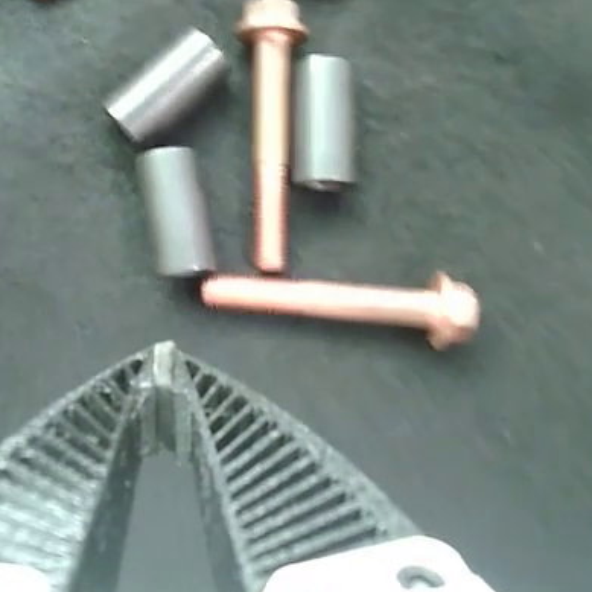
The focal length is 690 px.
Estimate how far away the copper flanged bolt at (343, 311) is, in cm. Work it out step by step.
True span ≈ 6.3 cm
Endpoints: (248, 311), (480, 311)
Apparent span = 480 - 248 = 232 px
Distance from the camera = focal length * true span / apparent span = 690 * 6.3 / 232 = 18.7 cm
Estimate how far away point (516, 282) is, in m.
0.200
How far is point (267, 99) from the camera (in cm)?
19.1
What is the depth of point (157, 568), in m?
0.197
